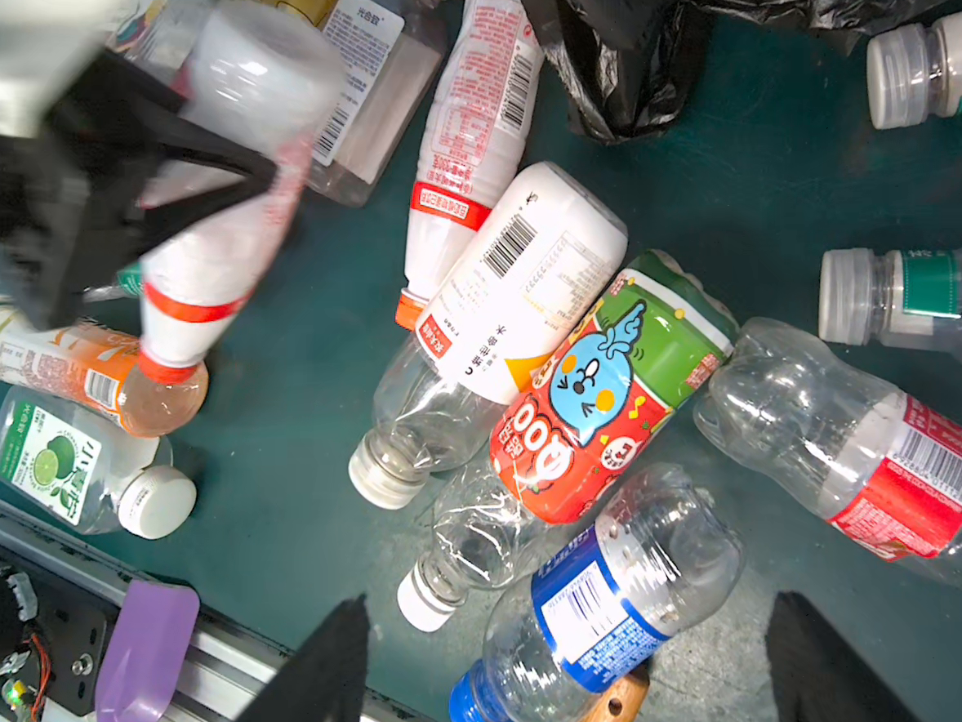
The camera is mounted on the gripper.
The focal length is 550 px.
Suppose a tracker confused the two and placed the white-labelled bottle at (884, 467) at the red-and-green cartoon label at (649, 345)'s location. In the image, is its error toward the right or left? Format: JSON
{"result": "left"}
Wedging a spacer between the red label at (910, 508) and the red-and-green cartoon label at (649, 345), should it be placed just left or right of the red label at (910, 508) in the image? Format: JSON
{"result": "left"}
